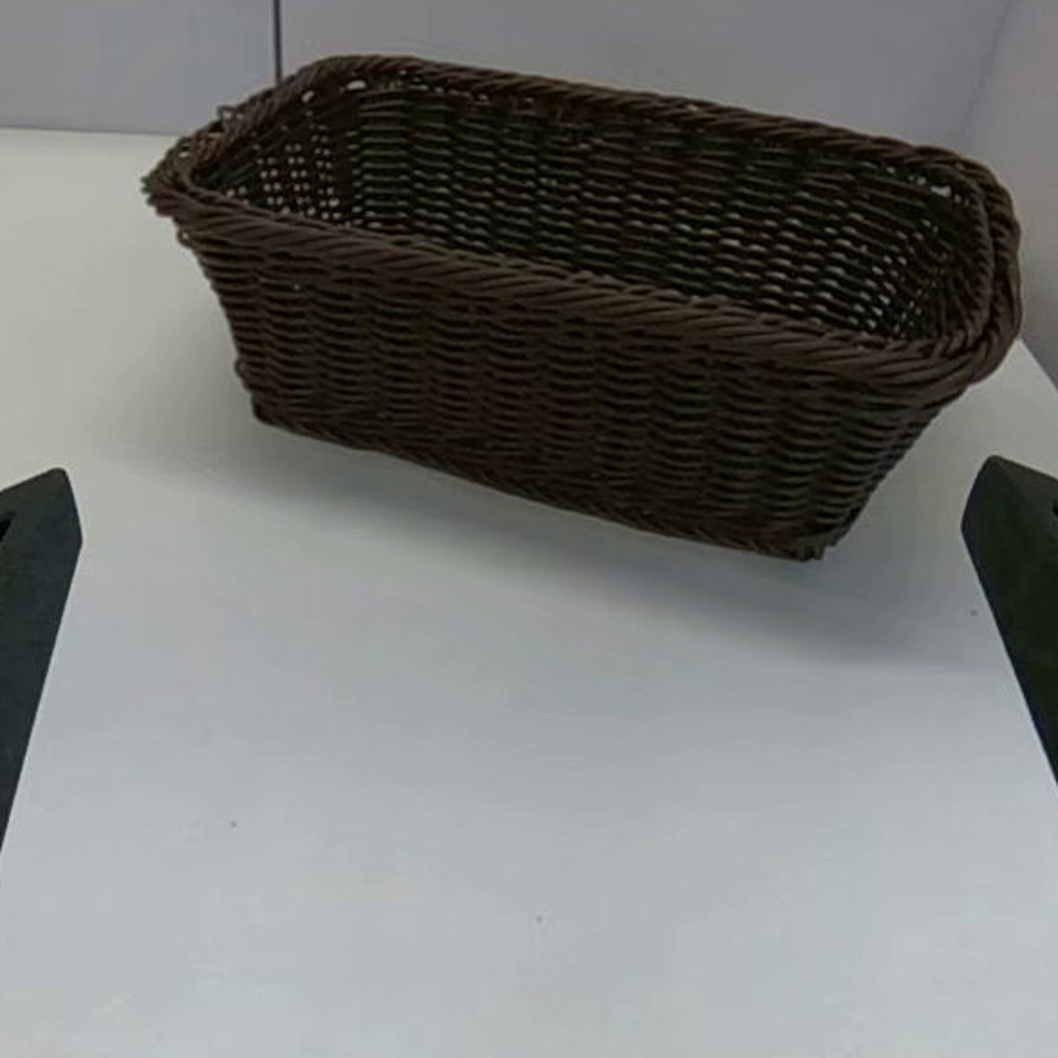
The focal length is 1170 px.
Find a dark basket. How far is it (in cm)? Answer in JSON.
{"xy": [591, 309], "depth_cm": 34.9}
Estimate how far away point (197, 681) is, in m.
0.36
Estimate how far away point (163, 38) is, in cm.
66.6
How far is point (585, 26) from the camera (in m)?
0.65
